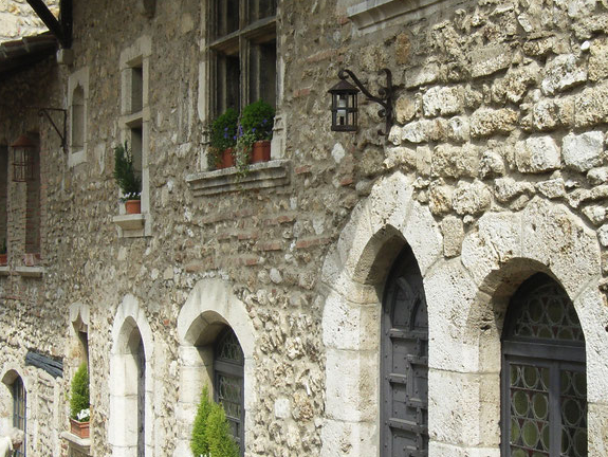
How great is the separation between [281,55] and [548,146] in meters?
2.54

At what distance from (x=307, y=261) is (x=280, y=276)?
1.12ft

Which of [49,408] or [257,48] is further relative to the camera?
[49,408]

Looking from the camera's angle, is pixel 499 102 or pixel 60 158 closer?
pixel 499 102

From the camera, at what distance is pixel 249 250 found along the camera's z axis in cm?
653

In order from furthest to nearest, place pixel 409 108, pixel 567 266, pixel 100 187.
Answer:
pixel 100 187 → pixel 409 108 → pixel 567 266

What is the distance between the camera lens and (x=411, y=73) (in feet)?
16.3

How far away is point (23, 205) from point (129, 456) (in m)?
4.15

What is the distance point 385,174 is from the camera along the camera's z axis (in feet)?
17.0

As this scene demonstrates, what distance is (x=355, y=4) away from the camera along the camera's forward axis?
5.35 m

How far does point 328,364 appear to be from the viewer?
5546 mm

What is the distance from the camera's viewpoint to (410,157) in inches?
195

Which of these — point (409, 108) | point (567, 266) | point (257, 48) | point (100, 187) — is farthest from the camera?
point (100, 187)

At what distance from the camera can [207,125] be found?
23.6 ft

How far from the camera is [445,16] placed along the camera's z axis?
475 cm

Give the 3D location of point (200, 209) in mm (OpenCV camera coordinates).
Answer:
(-762, -136, 7266)

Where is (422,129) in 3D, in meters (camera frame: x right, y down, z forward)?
(0.59, -0.50, 4.88)

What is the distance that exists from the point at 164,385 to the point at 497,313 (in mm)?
4052

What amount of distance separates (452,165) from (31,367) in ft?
26.2

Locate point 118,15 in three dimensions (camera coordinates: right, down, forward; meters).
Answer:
(-1.69, -1.95, 9.09)

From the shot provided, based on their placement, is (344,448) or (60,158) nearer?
(344,448)

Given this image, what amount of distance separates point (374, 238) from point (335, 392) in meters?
0.92

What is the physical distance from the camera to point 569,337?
422cm
